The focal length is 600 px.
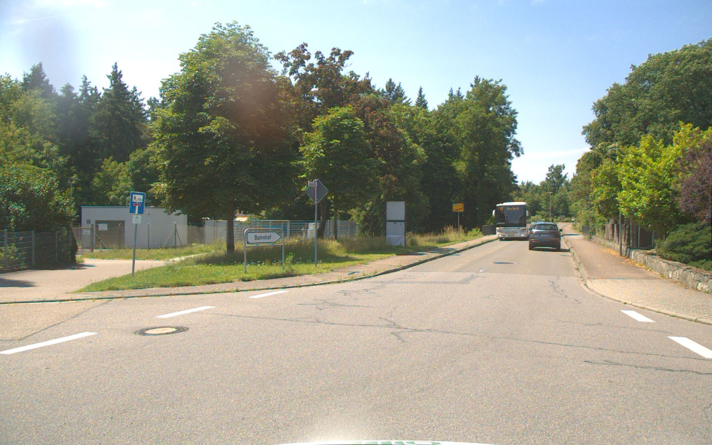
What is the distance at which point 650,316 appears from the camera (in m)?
10.4

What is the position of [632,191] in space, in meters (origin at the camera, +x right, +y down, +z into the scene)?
(9.41, -0.90, 20.83)

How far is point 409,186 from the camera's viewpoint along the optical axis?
48.4 metres

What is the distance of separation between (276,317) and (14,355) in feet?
12.7

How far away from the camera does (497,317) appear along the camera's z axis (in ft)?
32.7

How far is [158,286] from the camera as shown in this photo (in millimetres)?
14938

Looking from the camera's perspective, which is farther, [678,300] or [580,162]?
[580,162]

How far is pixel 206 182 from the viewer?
86.8 feet

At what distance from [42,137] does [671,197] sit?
7519 centimetres

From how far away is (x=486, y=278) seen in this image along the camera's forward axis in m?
17.2

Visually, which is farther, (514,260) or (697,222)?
(514,260)

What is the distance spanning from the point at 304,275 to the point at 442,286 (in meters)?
4.95

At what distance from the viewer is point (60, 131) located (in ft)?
251

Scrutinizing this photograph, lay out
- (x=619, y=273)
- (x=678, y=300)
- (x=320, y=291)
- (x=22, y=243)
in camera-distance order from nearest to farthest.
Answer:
(x=678, y=300), (x=320, y=291), (x=619, y=273), (x=22, y=243)

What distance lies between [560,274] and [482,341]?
12466 mm

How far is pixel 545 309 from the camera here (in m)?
11.0

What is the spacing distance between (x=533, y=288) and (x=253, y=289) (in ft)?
22.7

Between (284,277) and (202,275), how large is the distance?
229 cm

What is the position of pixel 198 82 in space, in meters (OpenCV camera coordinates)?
(-6.88, -5.50, 25.27)

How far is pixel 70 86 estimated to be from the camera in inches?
3030

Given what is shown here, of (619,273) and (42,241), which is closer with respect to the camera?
(619,273)

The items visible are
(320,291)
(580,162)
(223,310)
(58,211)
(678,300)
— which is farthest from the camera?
(580,162)

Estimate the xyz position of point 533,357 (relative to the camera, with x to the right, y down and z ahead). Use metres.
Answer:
(1.95, 1.51, 6.83)
